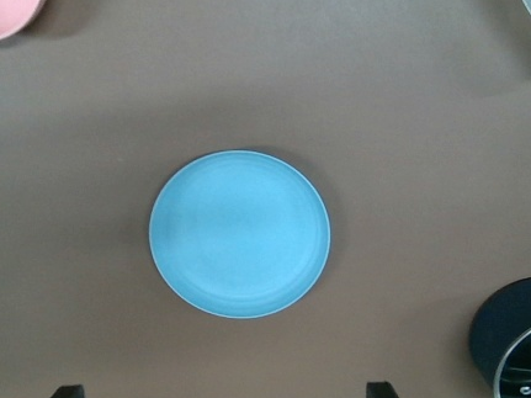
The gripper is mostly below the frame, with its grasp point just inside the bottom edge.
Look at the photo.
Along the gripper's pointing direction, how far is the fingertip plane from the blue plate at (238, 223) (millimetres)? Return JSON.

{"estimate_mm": 385}

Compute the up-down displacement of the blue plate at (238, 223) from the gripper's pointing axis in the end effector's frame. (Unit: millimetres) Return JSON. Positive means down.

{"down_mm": -7}

